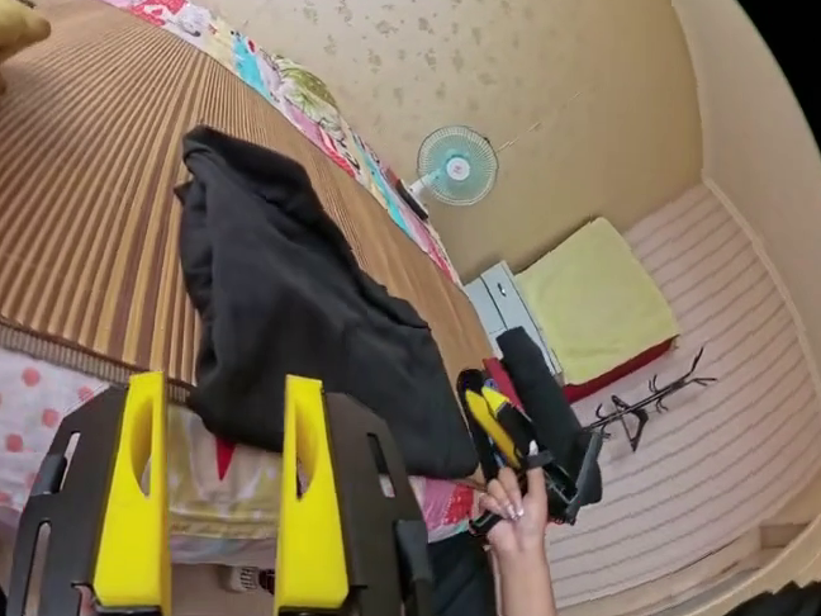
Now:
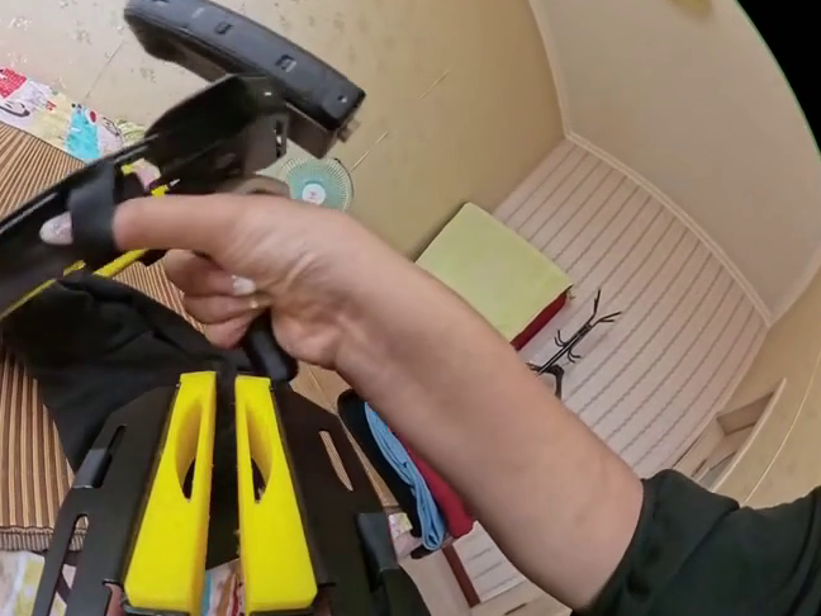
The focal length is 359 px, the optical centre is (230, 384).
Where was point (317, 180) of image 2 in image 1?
[463, 155]
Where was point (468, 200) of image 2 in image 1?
[601, 214]
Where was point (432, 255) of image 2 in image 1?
[558, 258]
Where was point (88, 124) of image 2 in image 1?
[248, 53]
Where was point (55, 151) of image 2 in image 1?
[232, 75]
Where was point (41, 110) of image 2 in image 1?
[207, 33]
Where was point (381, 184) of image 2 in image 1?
[523, 174]
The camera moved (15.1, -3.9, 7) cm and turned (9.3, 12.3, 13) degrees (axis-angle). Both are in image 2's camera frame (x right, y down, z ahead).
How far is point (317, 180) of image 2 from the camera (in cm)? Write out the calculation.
Same point in image 1: (463, 155)
Lens distortion: too large to triangulate
Estimated depth: about 184.3 cm
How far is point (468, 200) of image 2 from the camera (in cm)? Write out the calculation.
Same point in image 1: (601, 214)
Lens distortion: too large to triangulate
Estimated depth: about 258.5 cm
